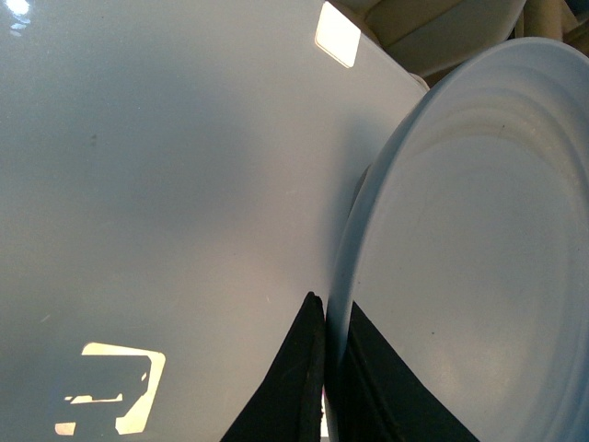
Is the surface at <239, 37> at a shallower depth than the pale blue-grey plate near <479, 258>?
Nope
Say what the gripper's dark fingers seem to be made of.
They look like black plastic or rubber.
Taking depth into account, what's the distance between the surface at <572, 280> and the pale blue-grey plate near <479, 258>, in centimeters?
My estimate is 7.3 cm.
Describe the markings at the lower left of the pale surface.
There are bright, angular cream-coloured patches with sharp edges.
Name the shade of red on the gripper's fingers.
They're black, not red.
